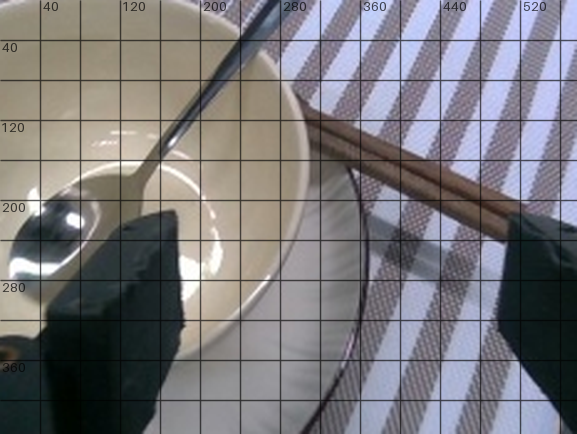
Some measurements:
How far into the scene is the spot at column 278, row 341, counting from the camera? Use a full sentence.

From the lens, the spot at column 278, row 341 is about 18.4 centimetres away.

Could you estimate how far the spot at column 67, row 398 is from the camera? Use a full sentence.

Seen from the camera, the spot at column 67, row 398 lies at a depth of 7.0 centimetres.

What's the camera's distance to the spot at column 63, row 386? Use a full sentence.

The distance between the lens and the spot at column 63, row 386 is 6.9 centimetres.

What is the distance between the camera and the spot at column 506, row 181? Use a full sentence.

The spot at column 506, row 181 has a depth from the camera of 22.6 centimetres.

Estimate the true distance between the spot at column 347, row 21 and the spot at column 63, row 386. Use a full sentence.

The direct distance between the spot at column 347, row 21 and the spot at column 63, row 386 works out to 23.3 centimetres.

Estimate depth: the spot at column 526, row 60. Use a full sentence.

The estimated depth of the spot at column 526, row 60 from the camera is 25.6 centimetres.

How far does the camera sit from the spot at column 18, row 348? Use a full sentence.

In this image, the depth of the spot at column 18, row 348 is roughly 6.7 centimetres.

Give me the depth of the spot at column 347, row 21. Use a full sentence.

The estimated depth of the spot at column 347, row 21 from the camera is 26.2 centimetres.

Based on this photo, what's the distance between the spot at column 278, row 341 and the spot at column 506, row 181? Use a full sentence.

The spot at column 278, row 341 and the spot at column 506, row 181 are 11.9 centimetres apart.

